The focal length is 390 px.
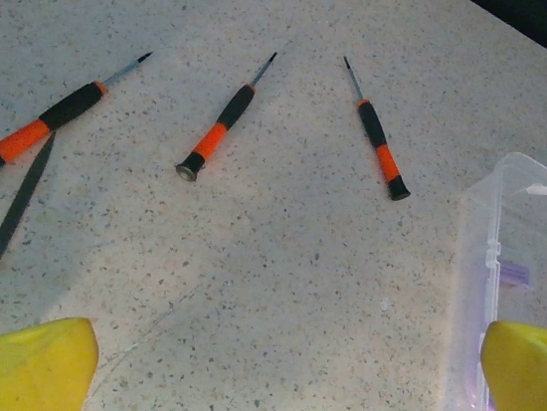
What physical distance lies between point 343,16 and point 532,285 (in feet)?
1.034

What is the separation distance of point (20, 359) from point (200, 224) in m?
0.193

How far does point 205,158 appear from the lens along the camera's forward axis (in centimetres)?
27.1

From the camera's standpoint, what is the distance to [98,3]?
0.296 metres

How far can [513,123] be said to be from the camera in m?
0.421

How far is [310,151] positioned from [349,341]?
148mm

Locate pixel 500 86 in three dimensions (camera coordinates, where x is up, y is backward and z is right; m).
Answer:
(0.138, -0.437, 0.264)

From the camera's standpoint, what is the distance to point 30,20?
0.273m

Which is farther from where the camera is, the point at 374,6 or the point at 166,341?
the point at 374,6

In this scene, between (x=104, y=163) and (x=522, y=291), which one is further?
(x=522, y=291)

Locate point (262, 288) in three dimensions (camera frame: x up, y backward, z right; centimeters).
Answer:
(-5.6, -26.3, -0.8)

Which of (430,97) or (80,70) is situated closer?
(80,70)

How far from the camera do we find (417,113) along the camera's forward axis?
14.68 inches

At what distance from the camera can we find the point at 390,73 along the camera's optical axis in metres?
0.380

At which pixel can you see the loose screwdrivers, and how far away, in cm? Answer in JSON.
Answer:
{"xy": [216, 138], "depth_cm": 27.9}

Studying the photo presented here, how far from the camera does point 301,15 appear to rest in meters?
0.366

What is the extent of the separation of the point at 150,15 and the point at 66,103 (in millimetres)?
111

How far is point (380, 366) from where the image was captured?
0.272 m
